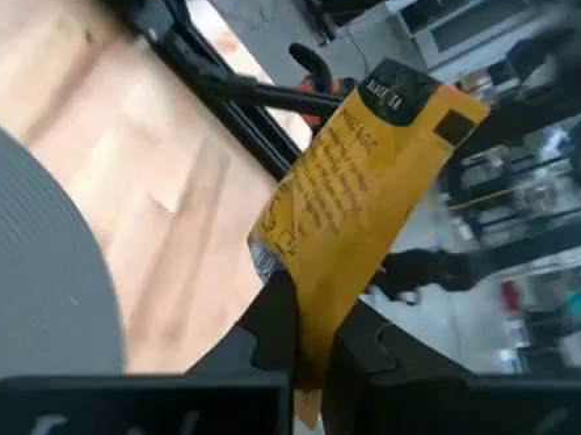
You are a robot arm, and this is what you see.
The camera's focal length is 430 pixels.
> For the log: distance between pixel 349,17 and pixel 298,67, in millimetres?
approximately 928 mm
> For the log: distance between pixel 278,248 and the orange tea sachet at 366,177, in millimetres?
approximately 29 mm
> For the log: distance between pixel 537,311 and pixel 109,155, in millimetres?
approximately 5036 mm
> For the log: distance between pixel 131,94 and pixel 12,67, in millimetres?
approximately 112 mm
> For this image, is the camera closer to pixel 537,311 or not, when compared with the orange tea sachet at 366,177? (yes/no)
no
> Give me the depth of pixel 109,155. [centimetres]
approximately 35.4 cm
